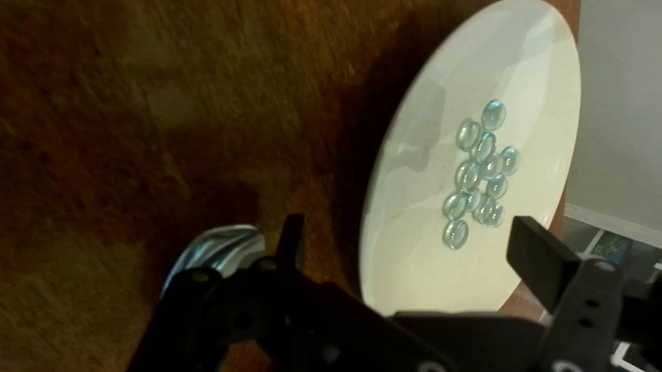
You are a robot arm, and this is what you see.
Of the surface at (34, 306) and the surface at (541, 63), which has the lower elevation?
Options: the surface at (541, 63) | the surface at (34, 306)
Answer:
the surface at (34, 306)
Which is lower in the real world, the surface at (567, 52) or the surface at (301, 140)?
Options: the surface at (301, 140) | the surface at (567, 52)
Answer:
the surface at (301, 140)
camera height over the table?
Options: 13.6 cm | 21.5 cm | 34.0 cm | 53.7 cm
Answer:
13.6 cm
